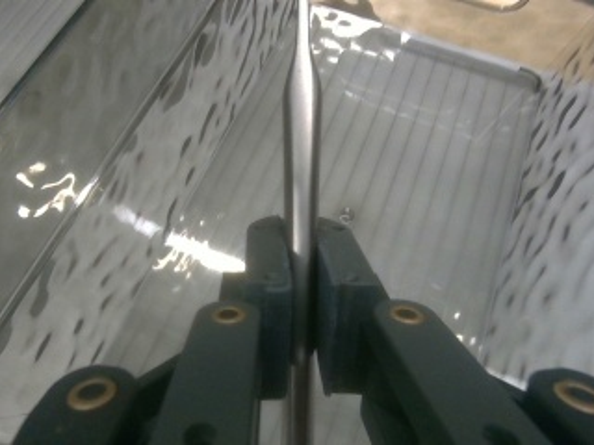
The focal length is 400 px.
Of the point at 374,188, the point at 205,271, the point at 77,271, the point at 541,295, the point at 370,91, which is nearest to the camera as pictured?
the point at 77,271

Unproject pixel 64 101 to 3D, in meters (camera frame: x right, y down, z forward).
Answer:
(-0.091, -0.048, 0.150)

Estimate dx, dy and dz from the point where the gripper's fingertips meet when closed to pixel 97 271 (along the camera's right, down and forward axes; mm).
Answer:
(-69, 11, 24)

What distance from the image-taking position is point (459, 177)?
0.21 m

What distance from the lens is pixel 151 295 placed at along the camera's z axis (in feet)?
0.59

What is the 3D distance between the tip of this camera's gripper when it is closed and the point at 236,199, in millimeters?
94

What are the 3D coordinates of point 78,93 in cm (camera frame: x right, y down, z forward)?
(-8.9, -5.3, 15.6)

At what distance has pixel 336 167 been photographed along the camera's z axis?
21.1cm

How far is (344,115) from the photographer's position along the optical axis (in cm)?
22.3

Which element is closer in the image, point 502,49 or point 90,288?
point 90,288

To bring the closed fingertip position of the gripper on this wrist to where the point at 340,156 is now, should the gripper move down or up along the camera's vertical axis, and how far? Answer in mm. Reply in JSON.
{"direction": "up", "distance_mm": 41}

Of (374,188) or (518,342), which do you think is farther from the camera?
(374,188)

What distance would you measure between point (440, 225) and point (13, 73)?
0.25 m

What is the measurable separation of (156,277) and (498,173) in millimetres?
179

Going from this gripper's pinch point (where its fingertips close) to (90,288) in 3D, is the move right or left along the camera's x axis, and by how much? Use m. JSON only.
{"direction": "left", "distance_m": 0.071}

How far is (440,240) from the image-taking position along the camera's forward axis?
0.661 ft

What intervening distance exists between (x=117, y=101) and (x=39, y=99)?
0.05 metres

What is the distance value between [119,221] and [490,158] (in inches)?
7.32

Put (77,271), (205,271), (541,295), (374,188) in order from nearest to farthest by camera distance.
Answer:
(77,271), (541,295), (205,271), (374,188)

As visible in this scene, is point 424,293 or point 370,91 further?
point 370,91

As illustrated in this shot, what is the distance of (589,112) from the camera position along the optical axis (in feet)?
0.58

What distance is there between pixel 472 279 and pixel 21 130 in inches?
7.81

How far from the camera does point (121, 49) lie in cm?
17.1

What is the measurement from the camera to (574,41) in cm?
21.4

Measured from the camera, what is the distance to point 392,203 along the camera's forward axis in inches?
8.12

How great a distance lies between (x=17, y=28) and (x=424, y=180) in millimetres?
255

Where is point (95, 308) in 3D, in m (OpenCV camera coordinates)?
(-0.076, 0.032, 0.145)
